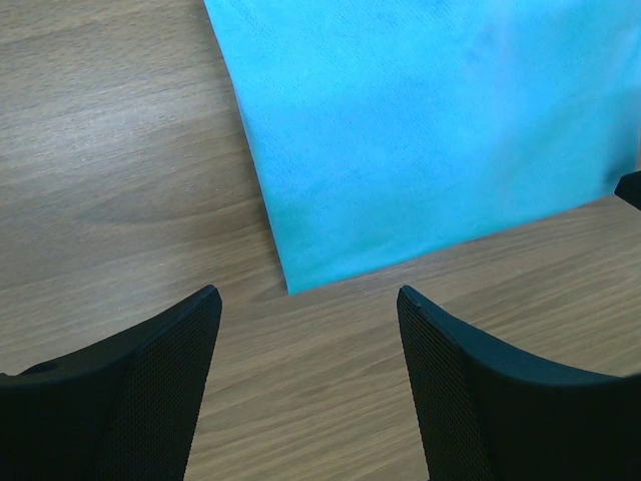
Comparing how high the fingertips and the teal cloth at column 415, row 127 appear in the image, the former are lower.
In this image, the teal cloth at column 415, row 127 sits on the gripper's right.
